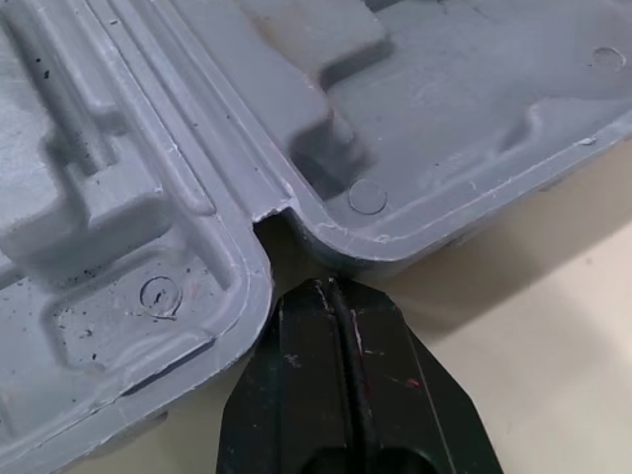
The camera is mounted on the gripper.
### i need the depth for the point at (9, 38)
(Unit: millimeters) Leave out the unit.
108

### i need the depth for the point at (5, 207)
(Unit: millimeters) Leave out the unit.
85

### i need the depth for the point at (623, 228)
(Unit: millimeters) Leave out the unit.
121

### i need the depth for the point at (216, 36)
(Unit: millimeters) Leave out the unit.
107

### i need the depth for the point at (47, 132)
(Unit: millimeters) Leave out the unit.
93

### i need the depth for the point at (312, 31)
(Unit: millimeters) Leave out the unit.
116

